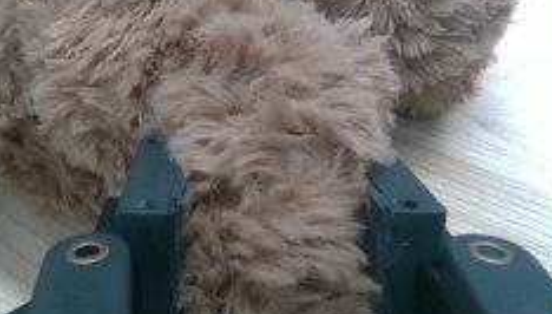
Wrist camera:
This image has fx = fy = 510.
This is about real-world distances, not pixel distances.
spatial distance point column 225, row 109 to point column 347, row 147	2 cm
estimated 3D distance, point column 470, row 263 to point column 331, row 152	3 cm
straight-line distance point column 383, row 258 to point column 55, row 171	11 cm
